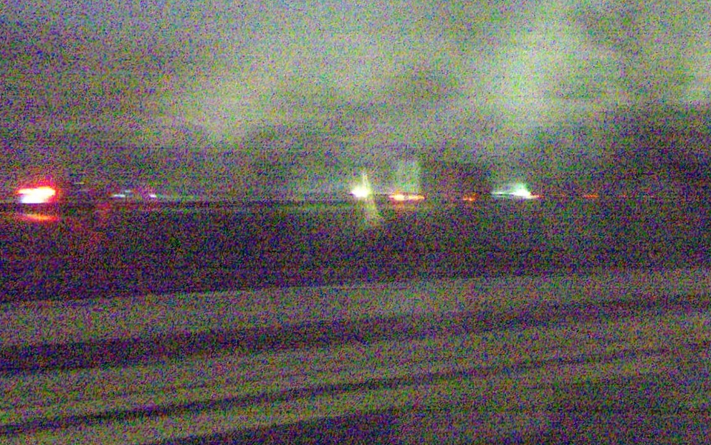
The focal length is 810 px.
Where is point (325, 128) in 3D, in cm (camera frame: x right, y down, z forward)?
(-40, -131, 1199)

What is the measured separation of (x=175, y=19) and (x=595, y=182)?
19.2 ft

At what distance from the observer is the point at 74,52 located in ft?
28.4

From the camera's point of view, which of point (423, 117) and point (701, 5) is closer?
point (423, 117)

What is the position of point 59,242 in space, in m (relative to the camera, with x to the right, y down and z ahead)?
(-3.54, 0.21, 10.78)

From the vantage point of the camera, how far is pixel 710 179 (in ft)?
43.8

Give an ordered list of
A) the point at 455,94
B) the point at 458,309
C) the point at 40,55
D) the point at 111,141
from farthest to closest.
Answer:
the point at 455,94
the point at 111,141
the point at 40,55
the point at 458,309

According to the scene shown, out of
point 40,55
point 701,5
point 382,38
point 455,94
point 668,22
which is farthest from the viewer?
point 668,22

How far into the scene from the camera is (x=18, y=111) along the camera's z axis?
7374 millimetres

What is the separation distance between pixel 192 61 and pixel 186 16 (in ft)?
1.46

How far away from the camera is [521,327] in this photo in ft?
29.0

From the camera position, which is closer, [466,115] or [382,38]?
[382,38]

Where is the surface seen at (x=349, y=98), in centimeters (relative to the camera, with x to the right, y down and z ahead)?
(-6, -165, 1134)

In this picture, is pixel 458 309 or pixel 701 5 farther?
pixel 701 5

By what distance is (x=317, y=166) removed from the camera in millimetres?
11878

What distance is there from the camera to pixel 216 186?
35.0ft

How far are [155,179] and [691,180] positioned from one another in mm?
8565

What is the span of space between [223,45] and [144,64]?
83cm

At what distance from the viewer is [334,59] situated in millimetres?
15189

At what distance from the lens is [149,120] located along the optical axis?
9055 mm

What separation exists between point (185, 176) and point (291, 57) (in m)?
4.20

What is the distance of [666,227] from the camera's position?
42.8 feet

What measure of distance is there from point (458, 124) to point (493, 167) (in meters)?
1.41
